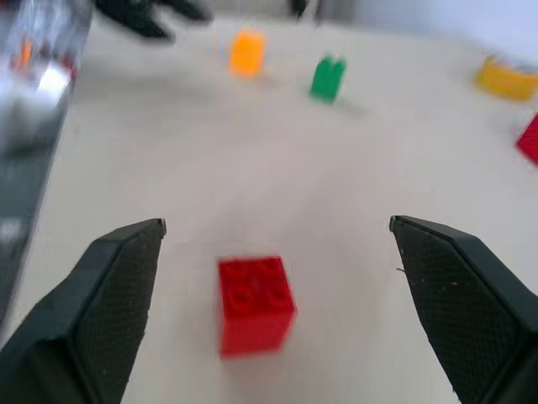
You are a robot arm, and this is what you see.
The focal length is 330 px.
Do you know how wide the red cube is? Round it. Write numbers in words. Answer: three centimetres
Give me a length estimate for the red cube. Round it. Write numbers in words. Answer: four centimetres
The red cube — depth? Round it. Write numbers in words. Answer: fourteen centimetres
